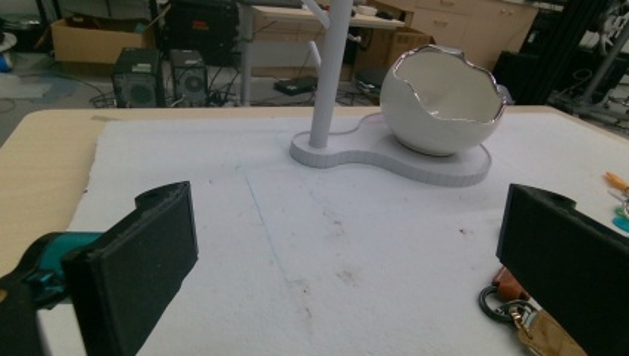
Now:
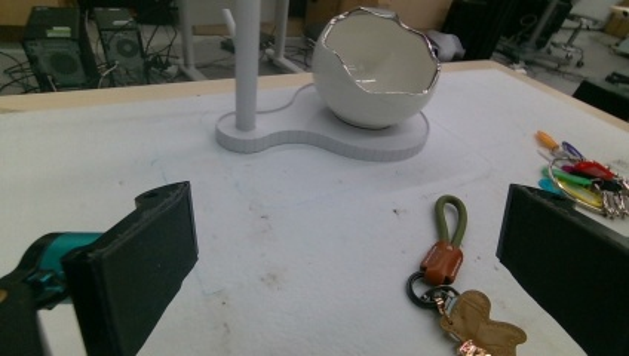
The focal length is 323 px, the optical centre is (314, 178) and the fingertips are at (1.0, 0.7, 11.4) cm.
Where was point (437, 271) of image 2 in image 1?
[511, 287]
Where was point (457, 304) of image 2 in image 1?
[536, 320]
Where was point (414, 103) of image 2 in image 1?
[478, 133]
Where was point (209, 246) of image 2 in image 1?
[289, 242]
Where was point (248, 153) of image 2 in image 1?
[319, 168]
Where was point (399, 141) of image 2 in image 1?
[463, 168]
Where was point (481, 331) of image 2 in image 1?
[564, 349]
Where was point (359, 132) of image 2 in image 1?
[423, 158]
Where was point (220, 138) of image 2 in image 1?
[295, 153]
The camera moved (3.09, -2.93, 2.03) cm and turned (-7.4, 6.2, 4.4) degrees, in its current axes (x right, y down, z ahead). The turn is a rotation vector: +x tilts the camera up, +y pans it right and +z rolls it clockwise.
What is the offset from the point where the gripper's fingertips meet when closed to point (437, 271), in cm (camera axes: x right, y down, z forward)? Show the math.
Same point in image 1: (511, 287)
Lens distortion: small
Without the rotation = (511, 287) rotated by (7.4, -6.2, -4.4) degrees = (466, 225)
Parallax in y = 225 - 271 = -46 px
Pixels from centre = 225 - 178 = 47 px
Depth = (focal length * move down - pixels from centre * move ahead) / parallax = (323 * (-2.93) - 47 * 2.03) / (-46) = (-946.39 - 95.41) / (-46) = -1041.8 / (-46) = 22.6 cm
Right of the camera = (x - centre x) * depth / focal length = (437 - 314) * 22.6 / 323 = 8.6 cm
Down from the camera = (y - centre y) * depth / focal length = (271 - 178) * 22.6 / 323 = 6.5 cm
From the fingertips = (right, down, depth) - fingertips = (8.6, 6.5, 22.6) - (1.0, 0.7, 11.4) = (7.6, 5.8, 11.2) cm
Would closing now pinch that exact spot? no
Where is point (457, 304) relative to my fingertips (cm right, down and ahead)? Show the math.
Same point in image 1: (536, 320)
Lens distortion: small
Without the rotation = (536, 320) rotated by (7.4, -6.2, -4.4) degrees = (488, 251)
Parallax in y = 251 - 304 = -53 px
Pixels from centre = 251 - 178 = 73 px
Depth = (focal length * move down - pixels from centre * move ahead) / parallax = (323 * (-2.93) - 73 * 2.03) / (-53) = (-946.39 - 148.19) / (-53) = -1094.58 / (-53) = 20.7 cm
Right of the camera ≈ 9.2 cm
Down from the camera ≈ 8.2 cm
From the fingertips = (right, down, depth) - fingertips = (9.2, 8.2, 20.7) - (1.0, 0.7, 11.4) = (8.2, 7.5, 9.3) cm
Would closing now pinch that exact spot? no
